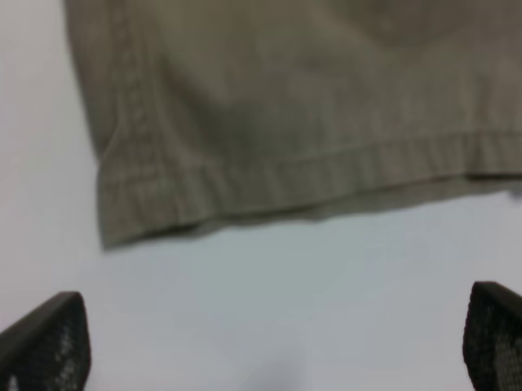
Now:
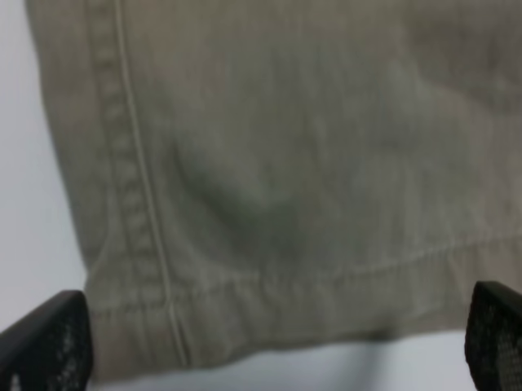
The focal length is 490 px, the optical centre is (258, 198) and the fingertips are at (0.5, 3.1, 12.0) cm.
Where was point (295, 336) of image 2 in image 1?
[252, 208]
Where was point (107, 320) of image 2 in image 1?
[116, 190]
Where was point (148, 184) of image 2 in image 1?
[146, 85]
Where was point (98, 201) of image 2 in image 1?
[108, 100]
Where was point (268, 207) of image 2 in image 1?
[229, 106]
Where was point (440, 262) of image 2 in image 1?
[357, 157]
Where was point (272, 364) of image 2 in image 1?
[236, 235]
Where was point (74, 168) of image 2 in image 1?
[92, 76]
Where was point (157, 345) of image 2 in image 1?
[153, 207]
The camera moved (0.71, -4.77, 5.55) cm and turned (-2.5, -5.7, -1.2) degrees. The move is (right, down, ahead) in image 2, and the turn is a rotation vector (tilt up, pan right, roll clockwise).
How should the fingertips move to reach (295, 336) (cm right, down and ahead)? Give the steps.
Match in image 1: (252, 208)
Lens distortion: small
With the camera's turn undone = (252, 208) rotated by (2.5, 5.7, 1.2) degrees = (301, 187)
Disparity in y = 187 - 336 = -149 px
Pixels from centre = 187 - 198 = -11 px
Depth = (focal length * move down - pixels from centre * move ahead) / disparity = (490 * (-4.77) - (-11) * 5.55) / (-149) = (-2337.3 - (-61.05)) / (-149) = -2276.25 / (-149) = 15.3 cm
Right of the camera = (x - centre x) * depth / focal length = (295 - 258) * 15.3 / 490 = 1.2 cm
Down from the camera = (y - centre y) * depth / focal length = (336 - 198) * 15.3 / 490 = 4.3 cm
Offset = (right, down, depth) - fingertips = (1.2, 4.3, 15.3) - (0.5, 3.1, 12.0) = (0.7, 1.2, 3.3) cm
Between the fingers? no
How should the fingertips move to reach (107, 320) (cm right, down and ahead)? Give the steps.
Match in image 1: (116, 190)
Lens distortion: small
With the camera's turn undone = (116, 190) rotated by (2.5, 5.7, 1.2) degrees = (168, 167)
Disparity in y = 167 - 320 = -153 px
Pixels from centre = 167 - 198 = -31 px
Depth = (focal length * move down - pixels from centre * move ahead) / disparity = (490 * (-4.77) - (-31) * 5.55) / (-153) = (-2337.3 - (-172.05)) / (-153) = -2165.25 / (-153) = 14.2 cm
Right of the camera = (x - centre x) * depth / focal length = (107 - 258) * 14.2 / 490 = -4.4 cm
Down from the camera = (y - centre y) * depth / focal length = (320 - 198) * 14.2 / 490 = 3.5 cm
Offset = (right, down, depth) - fingertips = (-4.4, 3.5, 14.2) - (0.5, 3.1, 12.0) = (-4.9, 0.4, 2.2) cm
Between the fingers? no
